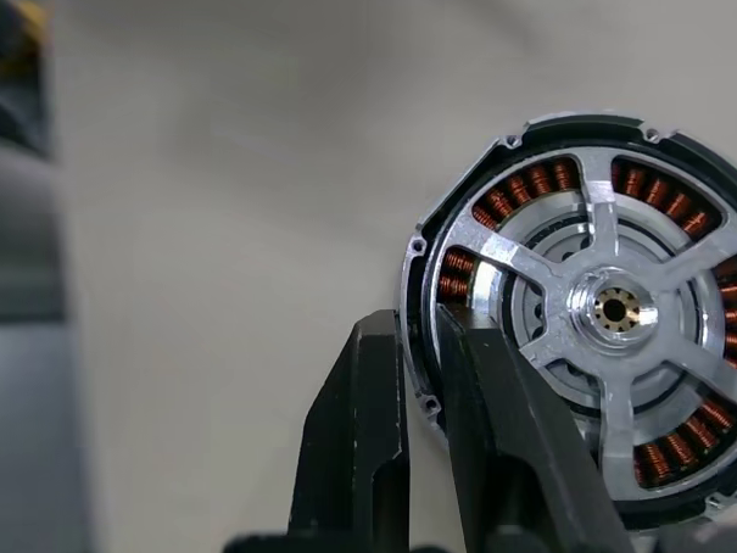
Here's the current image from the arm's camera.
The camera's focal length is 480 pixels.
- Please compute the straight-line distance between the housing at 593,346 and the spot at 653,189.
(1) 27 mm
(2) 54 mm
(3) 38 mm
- 3
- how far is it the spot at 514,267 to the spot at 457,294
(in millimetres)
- 14 mm.
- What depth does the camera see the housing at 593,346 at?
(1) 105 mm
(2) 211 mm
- 1
